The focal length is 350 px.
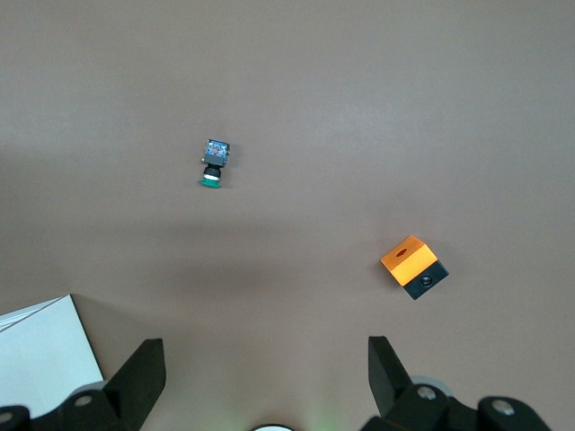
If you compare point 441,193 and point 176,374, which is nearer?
point 441,193

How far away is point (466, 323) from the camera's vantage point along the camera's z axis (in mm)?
642

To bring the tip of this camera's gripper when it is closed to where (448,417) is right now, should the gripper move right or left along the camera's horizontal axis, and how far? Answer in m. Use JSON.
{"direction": "right", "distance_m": 0.056}

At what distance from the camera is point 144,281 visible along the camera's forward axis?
652mm

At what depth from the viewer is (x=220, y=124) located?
60.4 centimetres

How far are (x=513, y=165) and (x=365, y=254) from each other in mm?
297

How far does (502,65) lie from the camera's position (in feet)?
1.873

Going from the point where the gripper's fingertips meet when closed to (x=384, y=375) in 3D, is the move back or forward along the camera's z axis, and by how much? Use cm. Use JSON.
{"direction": "back", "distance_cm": 4.2}

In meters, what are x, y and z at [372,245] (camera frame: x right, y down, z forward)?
(0.149, 0.052, 0.626)

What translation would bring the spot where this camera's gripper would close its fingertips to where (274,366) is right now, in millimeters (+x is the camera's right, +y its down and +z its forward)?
(-19, 230, 506)

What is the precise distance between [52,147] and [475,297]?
0.815 metres

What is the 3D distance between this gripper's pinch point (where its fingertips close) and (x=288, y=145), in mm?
477

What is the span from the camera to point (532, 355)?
64.7 cm

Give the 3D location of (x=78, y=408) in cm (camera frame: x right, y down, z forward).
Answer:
(-6.2, 5.6, 10.1)

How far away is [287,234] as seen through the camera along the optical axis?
629 mm

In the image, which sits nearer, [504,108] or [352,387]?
[504,108]

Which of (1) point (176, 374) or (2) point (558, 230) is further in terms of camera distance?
(1) point (176, 374)

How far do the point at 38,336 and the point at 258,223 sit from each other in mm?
402

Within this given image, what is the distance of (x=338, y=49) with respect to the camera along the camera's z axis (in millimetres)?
577

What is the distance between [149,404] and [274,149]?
1.677ft

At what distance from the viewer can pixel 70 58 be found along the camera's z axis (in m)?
0.595

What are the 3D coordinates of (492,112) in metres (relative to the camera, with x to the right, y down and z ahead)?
(0.344, -0.177, 0.583)

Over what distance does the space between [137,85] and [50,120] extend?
6.71 inches

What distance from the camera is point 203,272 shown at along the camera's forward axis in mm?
645

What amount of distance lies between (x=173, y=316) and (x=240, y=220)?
0.750 ft
